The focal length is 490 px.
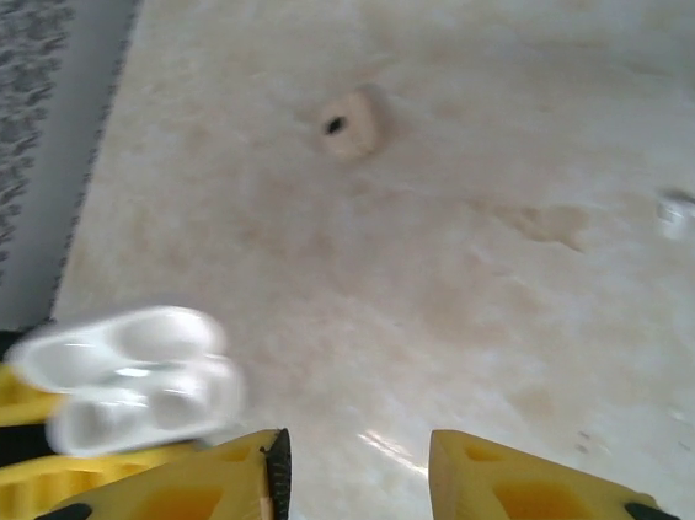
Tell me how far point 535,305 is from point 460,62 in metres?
0.18

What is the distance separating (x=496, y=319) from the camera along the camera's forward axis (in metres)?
0.32

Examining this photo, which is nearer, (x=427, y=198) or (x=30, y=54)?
(x=427, y=198)

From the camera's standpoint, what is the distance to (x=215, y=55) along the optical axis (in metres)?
0.49

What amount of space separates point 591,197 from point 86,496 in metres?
0.30

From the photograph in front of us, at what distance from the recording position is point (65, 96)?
1.952 ft

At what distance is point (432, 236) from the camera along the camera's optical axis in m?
0.35

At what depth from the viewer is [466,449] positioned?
79 mm

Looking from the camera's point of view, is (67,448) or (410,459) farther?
(410,459)

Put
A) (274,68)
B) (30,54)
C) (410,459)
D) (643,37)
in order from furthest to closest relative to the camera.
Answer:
(30,54), (274,68), (410,459), (643,37)

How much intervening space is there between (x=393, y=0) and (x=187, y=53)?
240 mm

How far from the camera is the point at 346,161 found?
391 millimetres

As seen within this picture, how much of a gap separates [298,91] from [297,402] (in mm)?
267

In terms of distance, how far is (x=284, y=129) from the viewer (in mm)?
431

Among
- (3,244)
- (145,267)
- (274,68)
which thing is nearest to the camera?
(274,68)

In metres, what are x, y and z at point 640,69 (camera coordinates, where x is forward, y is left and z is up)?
(0.289, -0.177, 0.115)

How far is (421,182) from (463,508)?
1.009 feet

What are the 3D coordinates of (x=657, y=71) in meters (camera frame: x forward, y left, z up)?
(0.284, -0.185, 0.112)

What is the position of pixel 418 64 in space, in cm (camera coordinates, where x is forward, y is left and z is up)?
(36.8, -5.4, 14.8)

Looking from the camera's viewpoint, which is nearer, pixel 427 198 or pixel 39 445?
pixel 39 445

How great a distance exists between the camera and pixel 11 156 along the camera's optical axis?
569 millimetres

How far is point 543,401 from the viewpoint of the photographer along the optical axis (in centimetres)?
29.9

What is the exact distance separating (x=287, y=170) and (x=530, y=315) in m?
0.24
